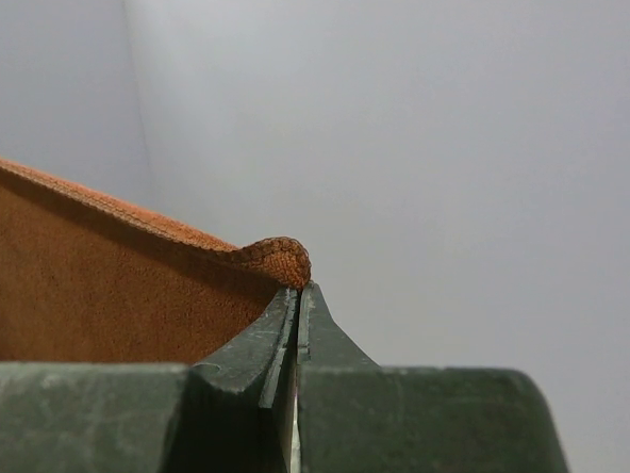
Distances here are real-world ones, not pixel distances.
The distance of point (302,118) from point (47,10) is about 471 mm.
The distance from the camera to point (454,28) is 441 mm.
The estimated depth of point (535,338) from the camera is 529 mm.
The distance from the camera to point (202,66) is 692 mm.
